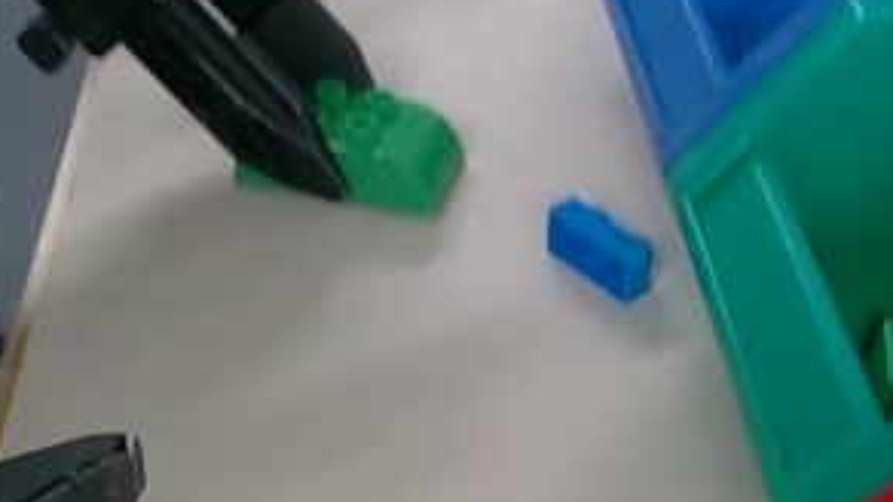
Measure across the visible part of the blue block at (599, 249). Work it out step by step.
Real size ≈ 3.4 cm
Opposite edges: (548, 217), (654, 284)
Size in pixels = √((654 − 548)² + (284 − 217)²) = 125 px
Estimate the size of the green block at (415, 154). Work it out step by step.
Real size ≈ 4.0 cm
Opposite edges: (327, 142), (464, 162)
Size in pixels = √((464 − 327)² + (162 − 142)²) = 138 px
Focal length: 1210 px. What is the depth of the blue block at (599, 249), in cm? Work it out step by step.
Distance = focal length × real size / size in pixels = 1210 × 3.4 / 125 = 32.9 cm
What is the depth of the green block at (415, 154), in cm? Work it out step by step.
Distance = focal length × real size / size in pixels = 1210 × 4.0 / 138 = 35.1 cm
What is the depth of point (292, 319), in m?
0.32
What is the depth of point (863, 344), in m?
0.28
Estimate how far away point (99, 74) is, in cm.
39.9
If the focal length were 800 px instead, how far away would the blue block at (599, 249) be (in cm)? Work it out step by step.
Distance = focal length × real size / size in pixels = 800 × 3.4 / 125 = 21.8 cm
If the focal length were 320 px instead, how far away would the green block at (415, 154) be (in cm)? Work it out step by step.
Distance = focal length × real size / size in pixels = 320 × 4.0 / 138 = 9.3 cm
